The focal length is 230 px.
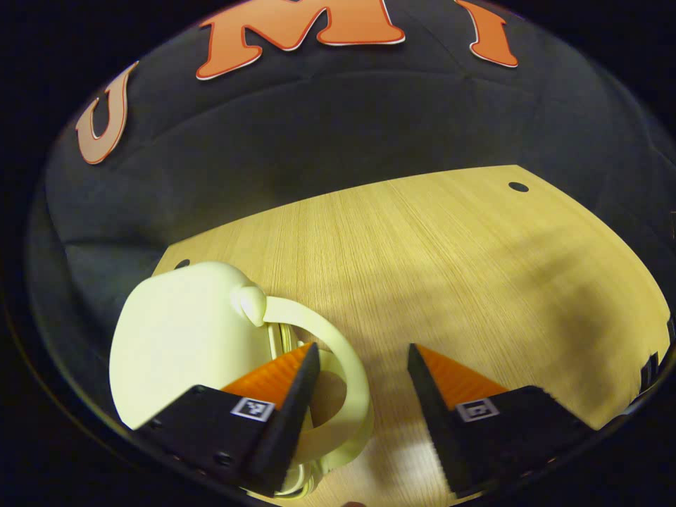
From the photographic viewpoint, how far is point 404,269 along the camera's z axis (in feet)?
0.83

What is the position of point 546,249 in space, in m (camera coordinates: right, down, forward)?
(0.322, -0.010, 0.240)

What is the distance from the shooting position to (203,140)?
12.62 inches

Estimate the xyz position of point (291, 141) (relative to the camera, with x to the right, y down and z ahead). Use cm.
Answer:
(-8.3, -21.2, 33.0)

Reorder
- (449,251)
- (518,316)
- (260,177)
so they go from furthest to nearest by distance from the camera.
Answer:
(260,177)
(449,251)
(518,316)

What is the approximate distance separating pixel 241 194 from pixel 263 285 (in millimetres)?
278

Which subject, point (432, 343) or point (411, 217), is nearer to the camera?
point (432, 343)

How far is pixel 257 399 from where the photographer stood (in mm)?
75

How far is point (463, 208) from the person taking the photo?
13.24 inches

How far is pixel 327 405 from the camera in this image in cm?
14.6

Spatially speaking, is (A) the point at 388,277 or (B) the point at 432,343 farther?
(A) the point at 388,277

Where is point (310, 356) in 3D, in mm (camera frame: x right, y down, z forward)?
(-19, 72, 125)

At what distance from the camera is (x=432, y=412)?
69 millimetres

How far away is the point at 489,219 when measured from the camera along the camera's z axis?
0.31m

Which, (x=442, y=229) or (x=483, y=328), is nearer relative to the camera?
(x=483, y=328)

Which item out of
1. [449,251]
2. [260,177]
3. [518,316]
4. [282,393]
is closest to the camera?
[282,393]

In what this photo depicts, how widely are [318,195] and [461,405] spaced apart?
0.42 metres

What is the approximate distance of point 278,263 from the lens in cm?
28.7

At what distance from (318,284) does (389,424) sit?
0.18 meters

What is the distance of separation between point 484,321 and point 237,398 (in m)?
0.22

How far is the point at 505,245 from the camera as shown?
0.26 meters

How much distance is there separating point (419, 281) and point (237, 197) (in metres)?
0.41

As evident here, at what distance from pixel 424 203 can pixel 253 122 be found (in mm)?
331
